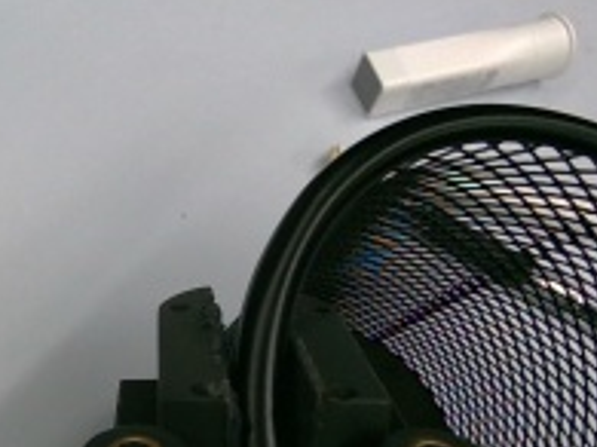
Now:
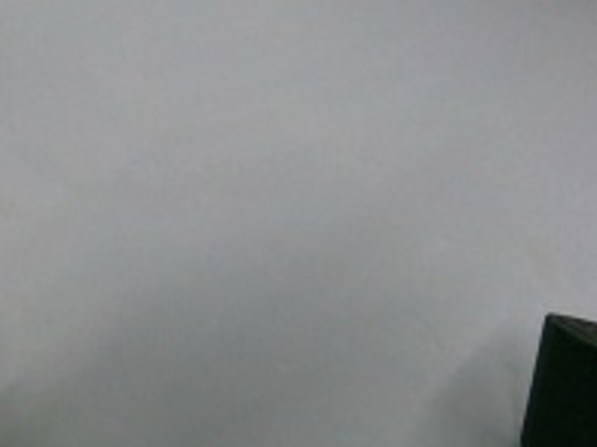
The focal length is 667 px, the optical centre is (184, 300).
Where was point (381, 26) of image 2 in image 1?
out of view
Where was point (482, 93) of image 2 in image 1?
out of view
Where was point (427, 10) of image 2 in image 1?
out of view
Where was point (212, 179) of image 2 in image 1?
out of view
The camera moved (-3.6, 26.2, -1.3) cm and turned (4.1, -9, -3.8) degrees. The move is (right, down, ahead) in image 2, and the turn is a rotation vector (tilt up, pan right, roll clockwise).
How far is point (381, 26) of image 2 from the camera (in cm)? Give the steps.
In image 1: out of view, so can't triangulate
Depth by eye ~ 14.5 cm
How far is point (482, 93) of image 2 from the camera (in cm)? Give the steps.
In image 1: out of view, so can't triangulate
Depth by eye ~ 13.6 cm
